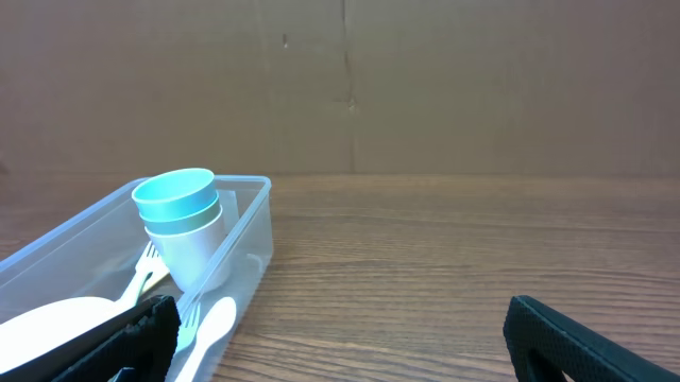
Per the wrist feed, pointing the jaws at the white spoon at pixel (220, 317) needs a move down.
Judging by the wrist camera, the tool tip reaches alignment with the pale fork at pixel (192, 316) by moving down.
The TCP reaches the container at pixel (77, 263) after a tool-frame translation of 262 mm left, 139 mm down and 207 mm forward.
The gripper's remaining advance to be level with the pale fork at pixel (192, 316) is 112 mm.
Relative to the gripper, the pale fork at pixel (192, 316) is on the left.
